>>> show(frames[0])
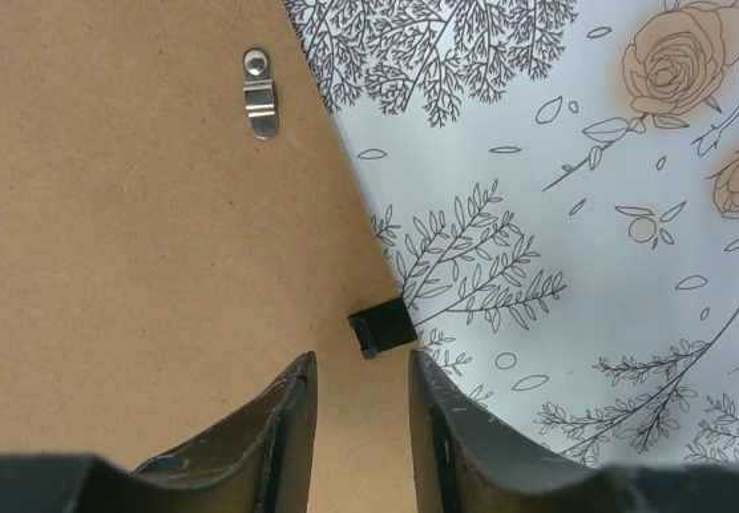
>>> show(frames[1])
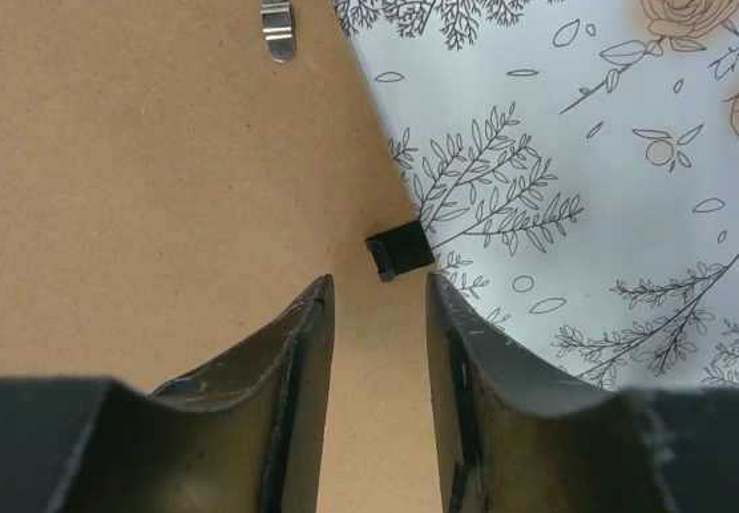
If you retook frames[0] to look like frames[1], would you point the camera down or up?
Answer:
down
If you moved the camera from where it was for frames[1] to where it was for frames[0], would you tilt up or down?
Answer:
up
